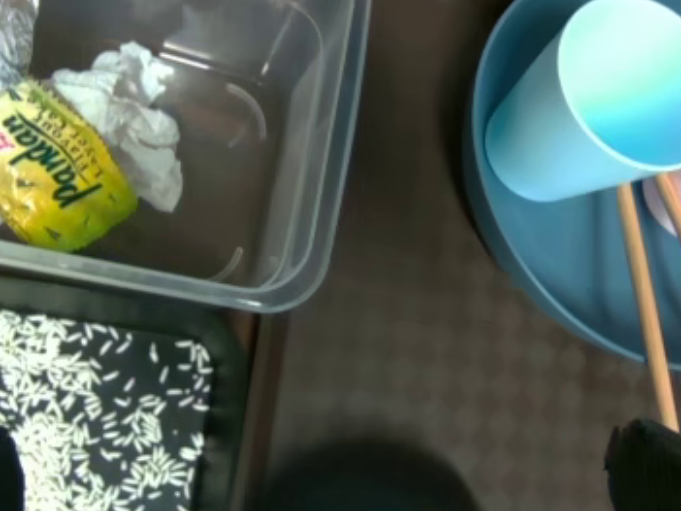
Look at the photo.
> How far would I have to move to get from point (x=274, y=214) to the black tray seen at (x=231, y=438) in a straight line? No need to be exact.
A string stretched from point (x=274, y=214) to the black tray seen at (x=231, y=438) would measure 0.09 m.
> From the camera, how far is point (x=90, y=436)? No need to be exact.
The distance between the camera and point (x=90, y=436) comes out to 0.25 m.
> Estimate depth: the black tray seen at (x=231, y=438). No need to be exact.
The distance from the camera to the black tray seen at (x=231, y=438) is 0.26 m.
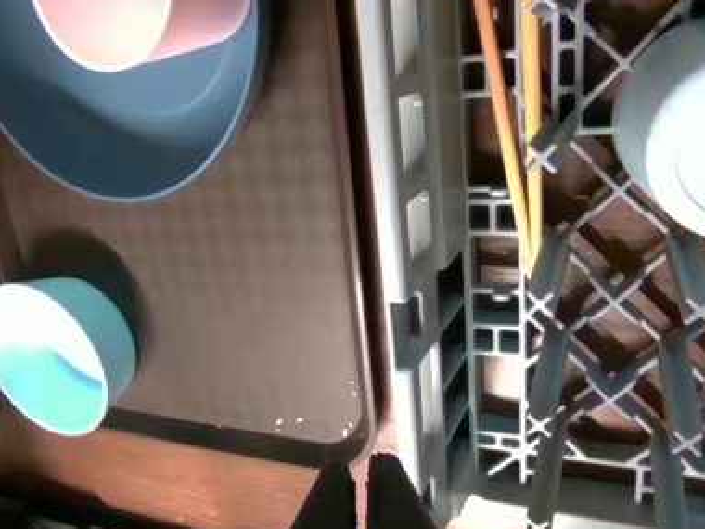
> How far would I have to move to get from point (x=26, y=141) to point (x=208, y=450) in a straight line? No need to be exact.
A string stretched from point (x=26, y=141) to point (x=208, y=450) would measure 0.25 m.
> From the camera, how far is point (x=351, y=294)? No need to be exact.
The distance between the camera and point (x=351, y=294) comes out to 0.36 m.
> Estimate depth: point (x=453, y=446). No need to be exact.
The distance from the camera to point (x=453, y=446) is 0.33 m.
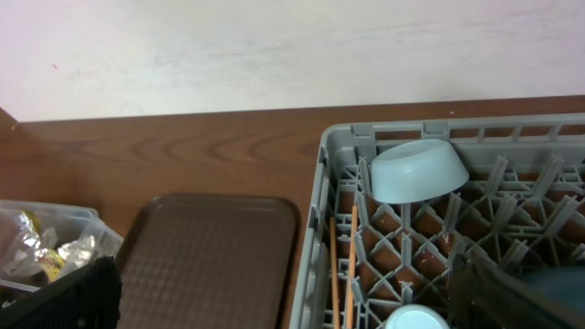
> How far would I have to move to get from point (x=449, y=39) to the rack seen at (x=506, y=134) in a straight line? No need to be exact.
A string stretched from point (x=449, y=39) to the rack seen at (x=506, y=134) would measure 0.16 m.
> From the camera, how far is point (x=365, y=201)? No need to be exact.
The distance between the camera and point (x=365, y=201) comes out to 0.47 m.
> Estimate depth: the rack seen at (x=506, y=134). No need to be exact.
The distance from the camera to the rack seen at (x=506, y=134) is 0.45 m.
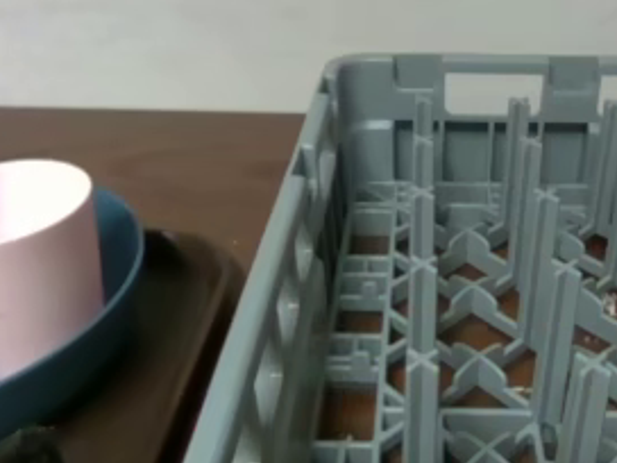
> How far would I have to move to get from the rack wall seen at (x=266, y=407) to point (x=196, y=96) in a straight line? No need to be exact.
A string stretched from the rack wall seen at (x=266, y=407) to point (x=196, y=96) would measure 0.43 m.
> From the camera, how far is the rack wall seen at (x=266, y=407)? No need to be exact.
The distance between the camera and the rack wall seen at (x=266, y=407) comes out to 0.24 m.
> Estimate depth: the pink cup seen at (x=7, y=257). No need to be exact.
The distance from the camera to the pink cup seen at (x=7, y=257) is 0.30 m.
